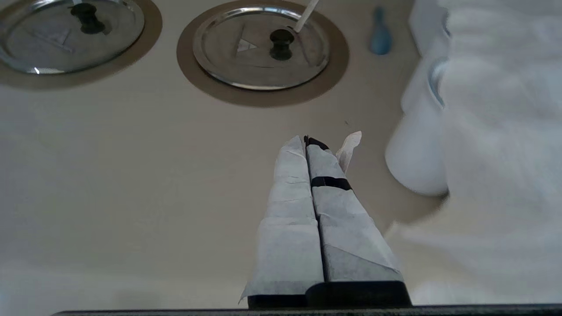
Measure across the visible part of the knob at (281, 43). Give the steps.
Real size ≈ 5.6 cm
Opposite edges: (281, 60), (282, 29)
Size in the image = √((282 − 281)² + (60 − 29)²) = 31 px
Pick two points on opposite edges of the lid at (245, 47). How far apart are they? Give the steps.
Real size ≈ 24.3 cm
Opposite edges: (193, 47), (329, 47)
Size in the image = 329 − 193 = 136 px
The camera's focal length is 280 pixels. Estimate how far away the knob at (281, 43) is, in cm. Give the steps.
Distance from the camera = focal length × real size ÷ size in the image = 280 × 5.6 ÷ 31 = 50.6 cm
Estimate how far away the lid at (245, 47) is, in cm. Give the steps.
Distance from the camera = focal length × real size ÷ size in the image = 280 × 24.3 ÷ 136 = 50.0 cm
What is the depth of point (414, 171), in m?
0.335
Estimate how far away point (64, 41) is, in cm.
49.3
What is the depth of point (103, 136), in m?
0.392
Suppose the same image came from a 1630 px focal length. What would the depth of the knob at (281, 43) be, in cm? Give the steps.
Distance from the camera = focal length × real size ÷ size in the image = 1630 × 5.6 ÷ 31 = 294.5 cm
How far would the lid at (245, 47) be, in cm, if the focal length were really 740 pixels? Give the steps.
Distance from the camera = focal length × real size ÷ size in the image = 740 × 24.3 ÷ 136 = 132.2 cm
